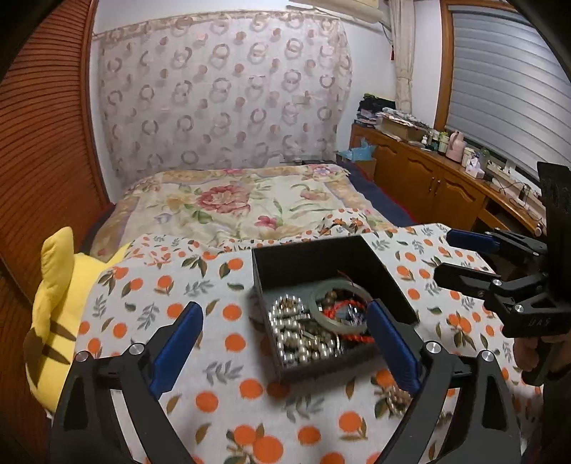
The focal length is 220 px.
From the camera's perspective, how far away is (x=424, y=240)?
1.153 ft

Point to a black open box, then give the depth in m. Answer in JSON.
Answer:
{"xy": [314, 261], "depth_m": 0.248}

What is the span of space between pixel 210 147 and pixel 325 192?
4.056 ft

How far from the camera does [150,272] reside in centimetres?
25.7

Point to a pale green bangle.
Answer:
(335, 303)

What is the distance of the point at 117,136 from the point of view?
4.425ft

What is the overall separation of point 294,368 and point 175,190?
44.15 inches

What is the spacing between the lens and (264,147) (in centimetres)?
189.9

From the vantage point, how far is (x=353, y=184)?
1205 millimetres

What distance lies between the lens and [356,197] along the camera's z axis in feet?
3.474

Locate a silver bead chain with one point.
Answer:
[289, 327]

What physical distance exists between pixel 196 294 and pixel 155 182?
3.505 ft

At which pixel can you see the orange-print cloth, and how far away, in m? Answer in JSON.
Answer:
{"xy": [214, 374], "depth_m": 0.168}

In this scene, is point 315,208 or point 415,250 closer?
point 415,250

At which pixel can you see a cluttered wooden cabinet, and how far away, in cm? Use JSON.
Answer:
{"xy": [428, 178], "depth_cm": 126.5}

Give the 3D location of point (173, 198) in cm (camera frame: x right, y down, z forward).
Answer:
(-54.5, -21.9, 96.3)

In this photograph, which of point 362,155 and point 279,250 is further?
point 362,155

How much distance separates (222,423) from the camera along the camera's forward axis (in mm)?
132

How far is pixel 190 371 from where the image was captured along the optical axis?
16.7cm

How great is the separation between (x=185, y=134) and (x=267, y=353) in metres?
1.944

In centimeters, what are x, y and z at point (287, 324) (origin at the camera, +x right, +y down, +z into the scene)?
(0.2, 7.5, 19.3)

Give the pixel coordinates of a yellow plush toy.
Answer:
(57, 303)

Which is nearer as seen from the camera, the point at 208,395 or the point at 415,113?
the point at 208,395
